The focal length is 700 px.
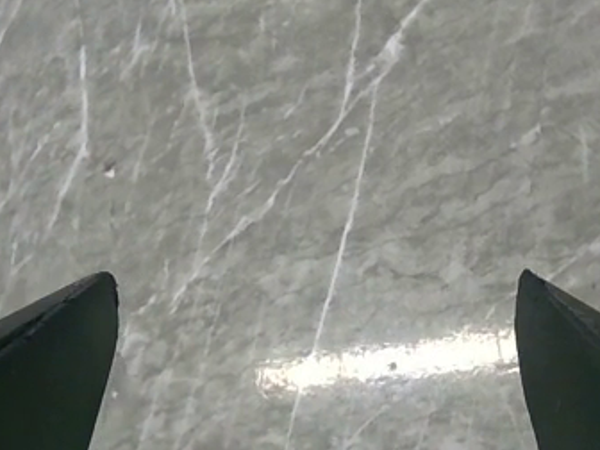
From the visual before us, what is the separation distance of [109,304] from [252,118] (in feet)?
1.042

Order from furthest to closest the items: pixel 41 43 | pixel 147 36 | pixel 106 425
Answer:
pixel 41 43
pixel 147 36
pixel 106 425

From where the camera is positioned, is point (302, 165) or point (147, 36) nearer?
point (302, 165)

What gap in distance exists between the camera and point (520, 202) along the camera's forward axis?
0.342 metres

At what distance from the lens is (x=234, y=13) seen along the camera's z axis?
487 millimetres

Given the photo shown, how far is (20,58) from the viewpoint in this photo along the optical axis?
624 millimetres

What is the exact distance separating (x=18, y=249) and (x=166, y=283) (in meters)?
0.165

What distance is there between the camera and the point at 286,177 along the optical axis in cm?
42.8

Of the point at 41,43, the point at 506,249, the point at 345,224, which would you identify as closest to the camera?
the point at 506,249

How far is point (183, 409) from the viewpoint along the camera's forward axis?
43.2cm

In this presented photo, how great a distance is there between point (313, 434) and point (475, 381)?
0.314 ft

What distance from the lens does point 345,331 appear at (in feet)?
1.252

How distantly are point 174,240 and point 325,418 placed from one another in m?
0.163

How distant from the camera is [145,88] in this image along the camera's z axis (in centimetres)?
52.1

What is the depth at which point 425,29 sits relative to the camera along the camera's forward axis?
39.6cm

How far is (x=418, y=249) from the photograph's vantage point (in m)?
0.368

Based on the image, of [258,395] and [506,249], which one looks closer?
[506,249]

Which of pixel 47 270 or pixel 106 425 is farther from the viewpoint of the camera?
pixel 47 270

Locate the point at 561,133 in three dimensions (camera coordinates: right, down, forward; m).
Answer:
(0.129, -0.045, 0.339)

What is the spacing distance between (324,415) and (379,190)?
0.125 m

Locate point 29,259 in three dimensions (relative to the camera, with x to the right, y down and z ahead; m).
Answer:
(-0.207, 0.027, 0.549)

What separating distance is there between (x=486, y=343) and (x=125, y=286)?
0.255 m

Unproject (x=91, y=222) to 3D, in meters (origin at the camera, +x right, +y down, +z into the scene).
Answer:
(-0.151, -0.002, 0.518)
